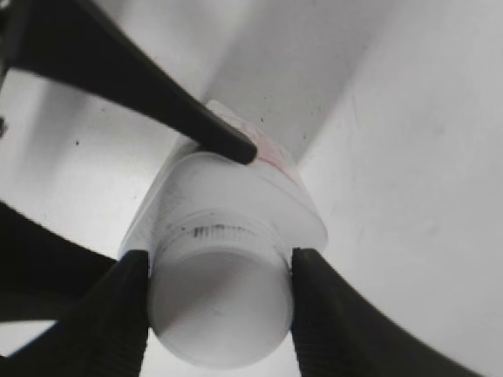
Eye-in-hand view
<question>How far into the scene is the cap seen at <220, 305>, counting from the camera (inches)?</question>
<answer>4.2 inches</answer>
